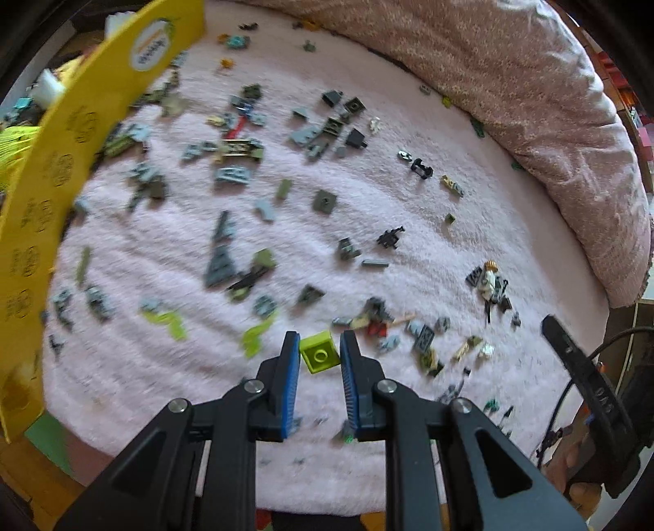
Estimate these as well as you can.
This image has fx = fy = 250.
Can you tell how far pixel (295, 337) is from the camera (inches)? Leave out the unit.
4

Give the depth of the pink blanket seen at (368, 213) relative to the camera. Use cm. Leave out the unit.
19

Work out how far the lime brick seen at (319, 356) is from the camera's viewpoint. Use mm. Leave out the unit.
119

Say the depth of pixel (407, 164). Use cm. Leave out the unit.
19

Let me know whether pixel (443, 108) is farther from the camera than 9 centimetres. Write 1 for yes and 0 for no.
1

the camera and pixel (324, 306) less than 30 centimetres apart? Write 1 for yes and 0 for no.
1

